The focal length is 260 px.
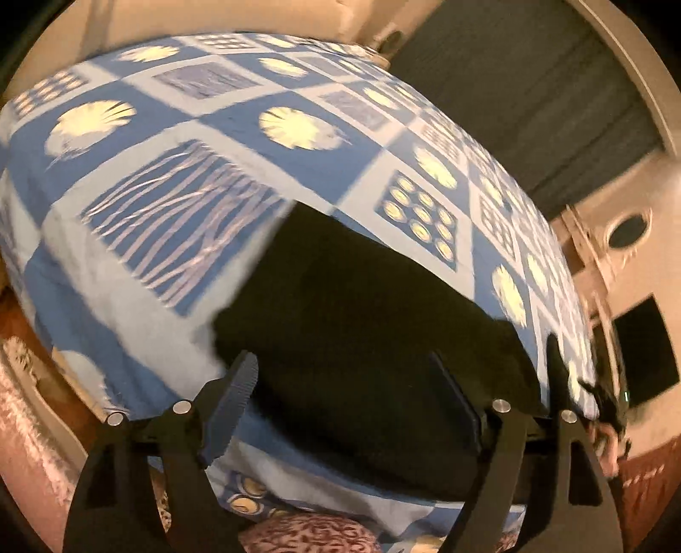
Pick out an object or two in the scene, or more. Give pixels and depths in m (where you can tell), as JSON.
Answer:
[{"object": "black pants", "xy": [375, 323], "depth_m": 0.204}, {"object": "round mirror", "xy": [628, 223]}, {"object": "bedspread", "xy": [179, 128], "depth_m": 0.227}, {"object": "patterned rug", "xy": [311, 536]}]

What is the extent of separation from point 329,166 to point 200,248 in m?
0.216

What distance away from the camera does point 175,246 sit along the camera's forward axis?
173mm

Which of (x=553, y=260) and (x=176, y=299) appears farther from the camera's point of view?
(x=553, y=260)

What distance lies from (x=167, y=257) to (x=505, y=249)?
640 mm

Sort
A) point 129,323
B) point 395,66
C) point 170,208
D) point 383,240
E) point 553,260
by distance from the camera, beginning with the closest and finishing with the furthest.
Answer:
point 129,323, point 170,208, point 383,240, point 553,260, point 395,66

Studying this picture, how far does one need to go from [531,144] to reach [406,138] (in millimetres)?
2746

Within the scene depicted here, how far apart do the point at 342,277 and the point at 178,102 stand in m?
0.345

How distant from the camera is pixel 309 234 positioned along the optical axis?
212 millimetres

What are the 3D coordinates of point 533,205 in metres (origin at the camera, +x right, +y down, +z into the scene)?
(1.269, -0.519, 1.310)

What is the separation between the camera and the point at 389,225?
324mm

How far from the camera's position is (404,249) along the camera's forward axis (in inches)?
12.32

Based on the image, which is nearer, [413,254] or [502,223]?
[413,254]

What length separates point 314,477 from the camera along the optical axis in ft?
0.479

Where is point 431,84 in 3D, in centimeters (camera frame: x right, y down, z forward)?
(96.3, -211.6, 203.8)

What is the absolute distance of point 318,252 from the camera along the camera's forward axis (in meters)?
0.209

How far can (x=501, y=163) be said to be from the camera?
2.329m

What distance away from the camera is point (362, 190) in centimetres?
33.5
